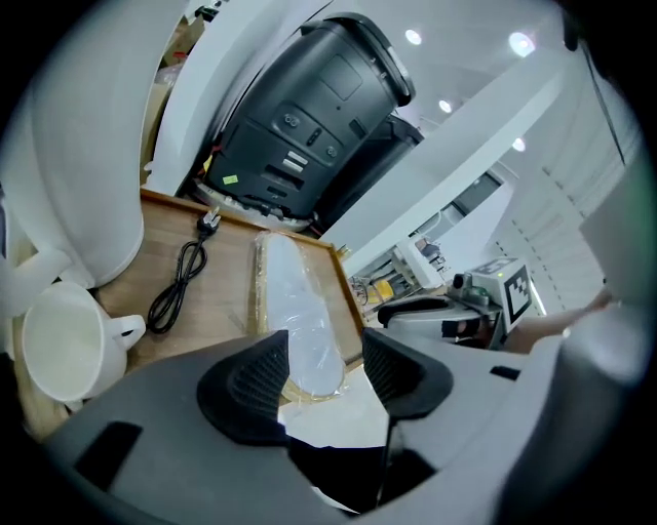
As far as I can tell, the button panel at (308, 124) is 48.0cm from the camera.
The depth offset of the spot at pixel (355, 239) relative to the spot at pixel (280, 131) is 27.7cm.
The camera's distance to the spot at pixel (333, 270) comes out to 38.0cm.
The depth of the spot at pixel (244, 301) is 19.7cm.
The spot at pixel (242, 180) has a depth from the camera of 57.0cm.
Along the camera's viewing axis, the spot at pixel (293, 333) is 18.3cm out.
